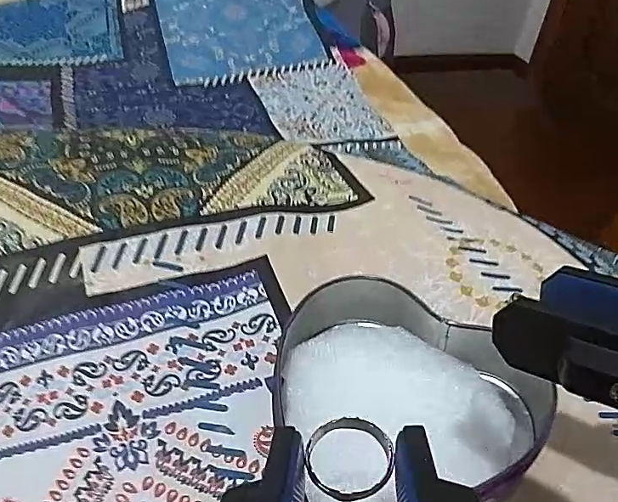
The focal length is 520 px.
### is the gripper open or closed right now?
it's partly open, with its fingers closed around a ring.

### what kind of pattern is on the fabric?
patchwork with paisley and stitch-like stripes

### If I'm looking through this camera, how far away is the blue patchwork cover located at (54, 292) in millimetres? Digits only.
213

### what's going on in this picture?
a gripper is holding a metal ring over an open heart-shaped tin with fluffy white stuffing in it, on a colorful patchwork-print cover.

